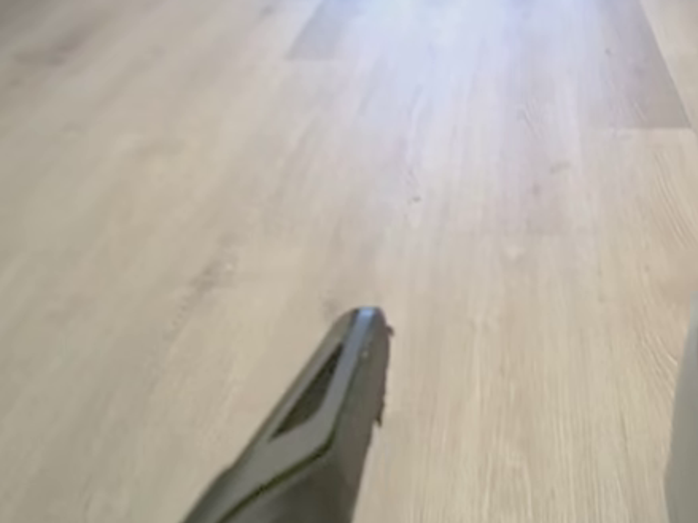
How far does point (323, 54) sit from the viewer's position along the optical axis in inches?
64.32

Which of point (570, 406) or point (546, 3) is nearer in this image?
point (570, 406)

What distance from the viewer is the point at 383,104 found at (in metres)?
1.41

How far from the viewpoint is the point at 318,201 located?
116.2 centimetres

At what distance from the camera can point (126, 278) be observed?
1.07 metres

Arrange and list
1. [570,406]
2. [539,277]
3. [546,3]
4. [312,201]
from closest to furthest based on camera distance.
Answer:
[570,406]
[539,277]
[312,201]
[546,3]

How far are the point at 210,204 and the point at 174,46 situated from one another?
0.67 m

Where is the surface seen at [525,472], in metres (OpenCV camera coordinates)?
(0.161, 0.195, 0.724)

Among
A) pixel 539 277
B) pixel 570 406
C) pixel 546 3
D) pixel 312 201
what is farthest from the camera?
pixel 546 3

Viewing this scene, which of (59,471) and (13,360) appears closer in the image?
(59,471)

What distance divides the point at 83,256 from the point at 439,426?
56.5 cm

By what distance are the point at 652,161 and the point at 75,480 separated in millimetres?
840

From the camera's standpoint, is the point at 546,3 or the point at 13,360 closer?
the point at 13,360

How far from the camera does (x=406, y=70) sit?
4.994ft

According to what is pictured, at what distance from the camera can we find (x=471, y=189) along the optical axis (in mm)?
1140

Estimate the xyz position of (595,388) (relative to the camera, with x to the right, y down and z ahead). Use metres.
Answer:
(0.249, 0.133, 0.790)

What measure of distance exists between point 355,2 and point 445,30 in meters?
0.30

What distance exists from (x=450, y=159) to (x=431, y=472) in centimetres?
59.5

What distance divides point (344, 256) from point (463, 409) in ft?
1.02

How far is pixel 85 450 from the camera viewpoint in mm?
843

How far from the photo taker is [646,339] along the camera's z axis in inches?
32.89

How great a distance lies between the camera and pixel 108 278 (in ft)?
3.52

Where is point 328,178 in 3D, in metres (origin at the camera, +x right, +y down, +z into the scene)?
(-0.028, -0.122, 1.215)
